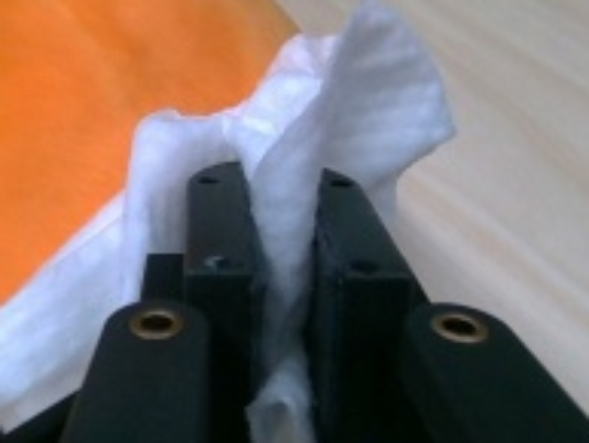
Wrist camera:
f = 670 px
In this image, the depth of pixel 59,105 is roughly 11.2 cm.
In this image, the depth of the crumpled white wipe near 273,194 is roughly 8.9 cm.
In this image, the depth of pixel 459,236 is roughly 19.3 cm.
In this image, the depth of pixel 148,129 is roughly 9.4 cm.
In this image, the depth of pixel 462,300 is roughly 18.1 cm.
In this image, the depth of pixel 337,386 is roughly 7.7 cm.
